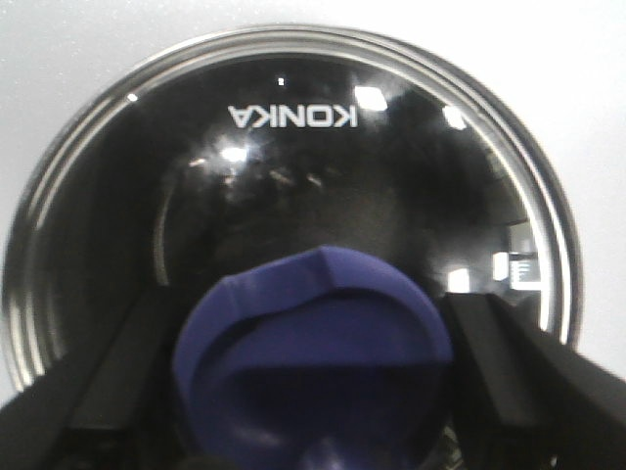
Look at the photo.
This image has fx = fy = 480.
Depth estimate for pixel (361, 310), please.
91 mm
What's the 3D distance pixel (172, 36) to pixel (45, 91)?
65 mm
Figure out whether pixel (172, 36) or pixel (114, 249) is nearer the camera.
pixel (114, 249)
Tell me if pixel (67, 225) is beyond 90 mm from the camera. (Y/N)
Y
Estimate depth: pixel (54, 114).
228 mm
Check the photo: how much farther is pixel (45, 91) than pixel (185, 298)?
126 mm
